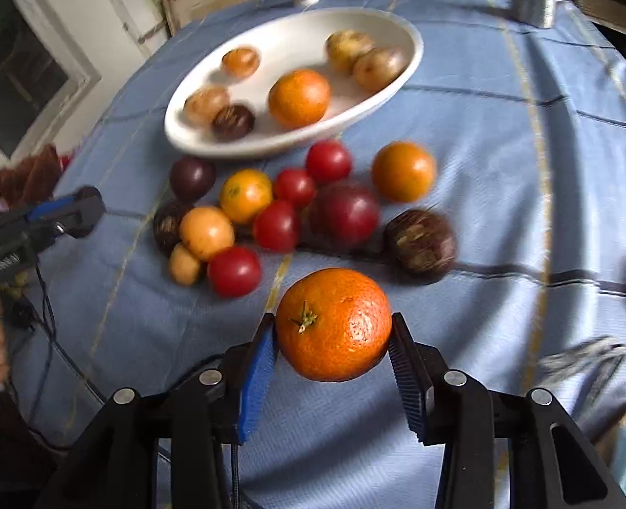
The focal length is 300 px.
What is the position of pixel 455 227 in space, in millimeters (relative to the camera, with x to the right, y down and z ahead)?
(83, -16, 162)

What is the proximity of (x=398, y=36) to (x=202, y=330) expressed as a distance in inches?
11.96

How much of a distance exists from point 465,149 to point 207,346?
0.22 m

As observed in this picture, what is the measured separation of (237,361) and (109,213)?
294 millimetres

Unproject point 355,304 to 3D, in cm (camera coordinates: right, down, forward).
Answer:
(1.5, 1.8, 10.4)

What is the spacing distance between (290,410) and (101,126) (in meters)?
0.56

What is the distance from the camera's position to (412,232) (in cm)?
14.6

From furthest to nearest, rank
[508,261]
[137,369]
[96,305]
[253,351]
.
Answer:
[96,305] → [137,369] → [508,261] → [253,351]

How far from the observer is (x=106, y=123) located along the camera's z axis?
1.343 ft

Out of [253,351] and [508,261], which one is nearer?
[253,351]

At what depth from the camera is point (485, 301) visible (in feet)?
0.45

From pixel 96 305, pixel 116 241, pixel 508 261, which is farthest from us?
pixel 116 241

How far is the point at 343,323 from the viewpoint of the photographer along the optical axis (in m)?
0.10

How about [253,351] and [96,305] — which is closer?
[253,351]

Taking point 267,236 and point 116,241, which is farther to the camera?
point 116,241

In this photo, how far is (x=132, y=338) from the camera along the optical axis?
0.654 ft

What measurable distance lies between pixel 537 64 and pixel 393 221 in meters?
0.26

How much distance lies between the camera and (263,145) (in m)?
0.18

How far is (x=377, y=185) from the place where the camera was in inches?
6.61

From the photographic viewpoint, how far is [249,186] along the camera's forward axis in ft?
0.59

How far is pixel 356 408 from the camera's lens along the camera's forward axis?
5.41 inches

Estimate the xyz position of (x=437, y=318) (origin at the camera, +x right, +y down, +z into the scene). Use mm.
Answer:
(64, 34, 145)

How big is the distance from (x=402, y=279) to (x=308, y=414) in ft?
0.29
